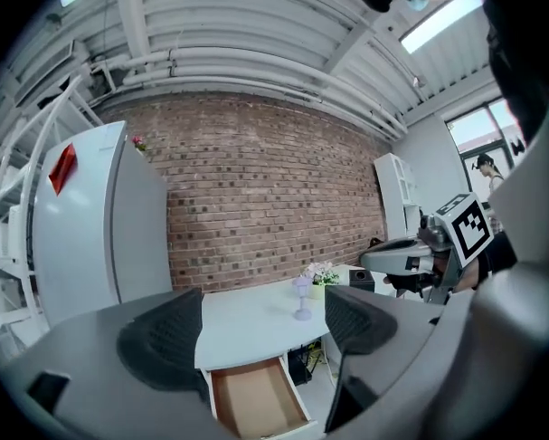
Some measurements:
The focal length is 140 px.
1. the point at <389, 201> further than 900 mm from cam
yes
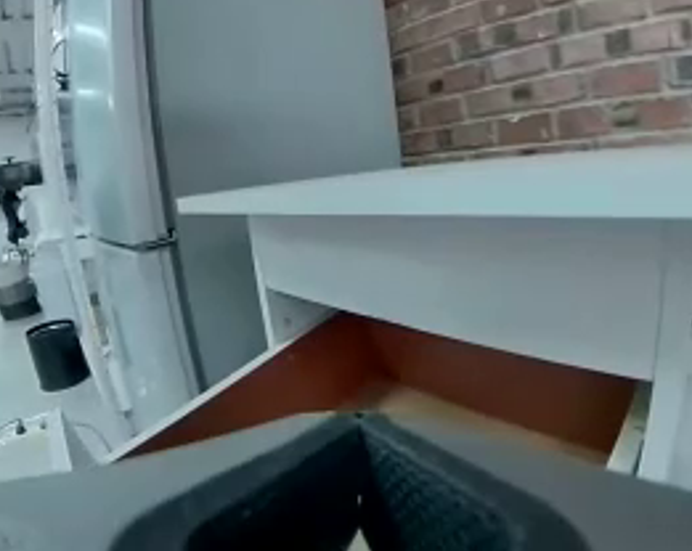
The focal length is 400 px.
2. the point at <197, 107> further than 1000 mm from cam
no
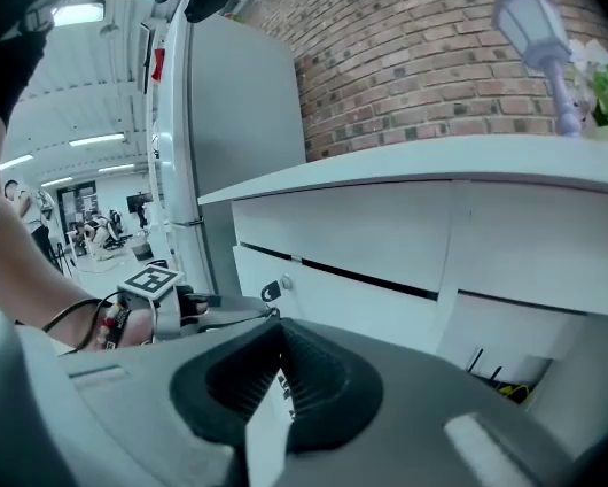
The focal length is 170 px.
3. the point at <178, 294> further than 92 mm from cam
yes
